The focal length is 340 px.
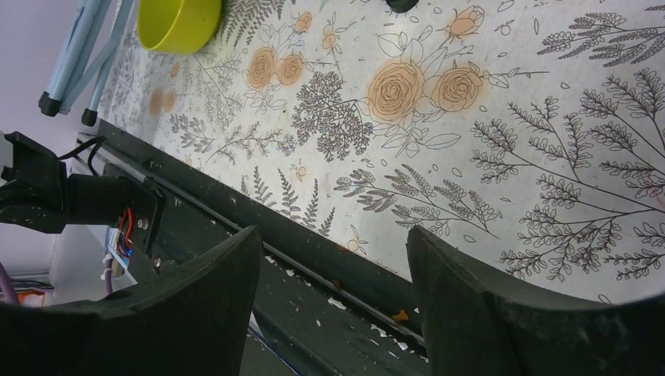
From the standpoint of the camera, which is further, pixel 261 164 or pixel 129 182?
pixel 129 182

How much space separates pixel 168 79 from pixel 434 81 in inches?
14.12

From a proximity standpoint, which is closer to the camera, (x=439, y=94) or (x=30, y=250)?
(x=439, y=94)

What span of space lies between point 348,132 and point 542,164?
0.398ft

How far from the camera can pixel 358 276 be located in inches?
8.86

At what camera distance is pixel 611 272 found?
142 mm

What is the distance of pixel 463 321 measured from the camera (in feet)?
0.274

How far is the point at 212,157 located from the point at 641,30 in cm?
32.5

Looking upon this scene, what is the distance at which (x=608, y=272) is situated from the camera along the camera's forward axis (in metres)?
0.143

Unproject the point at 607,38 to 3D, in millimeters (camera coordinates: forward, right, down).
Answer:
(152, 123, -69)

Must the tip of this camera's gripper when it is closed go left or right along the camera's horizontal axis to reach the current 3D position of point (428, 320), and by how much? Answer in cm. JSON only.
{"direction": "right", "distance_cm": 3.3}

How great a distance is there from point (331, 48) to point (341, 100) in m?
0.045

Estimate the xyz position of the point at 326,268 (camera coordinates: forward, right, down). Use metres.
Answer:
(0.242, -0.007, 0.054)

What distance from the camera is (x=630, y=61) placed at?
0.479 feet

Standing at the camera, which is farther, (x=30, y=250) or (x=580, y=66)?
(x=30, y=250)

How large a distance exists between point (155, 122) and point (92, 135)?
265 mm

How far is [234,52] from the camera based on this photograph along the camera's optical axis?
1.110ft

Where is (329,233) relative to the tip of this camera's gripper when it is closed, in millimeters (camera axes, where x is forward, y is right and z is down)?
(89, -3, 11)

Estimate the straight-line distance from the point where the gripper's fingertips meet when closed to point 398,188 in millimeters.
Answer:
75

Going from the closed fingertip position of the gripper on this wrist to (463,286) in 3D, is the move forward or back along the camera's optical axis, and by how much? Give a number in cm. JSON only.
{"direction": "back", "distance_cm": 6.5}

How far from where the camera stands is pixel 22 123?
0.588 m

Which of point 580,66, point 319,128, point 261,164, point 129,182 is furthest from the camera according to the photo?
point 129,182

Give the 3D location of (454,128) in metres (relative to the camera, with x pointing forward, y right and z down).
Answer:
(0.191, 0.067, -0.036)

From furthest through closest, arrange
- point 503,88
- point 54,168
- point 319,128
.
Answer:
point 54,168
point 319,128
point 503,88

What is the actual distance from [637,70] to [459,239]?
10.7 centimetres

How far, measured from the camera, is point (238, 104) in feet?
1.065

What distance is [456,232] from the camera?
0.604 ft
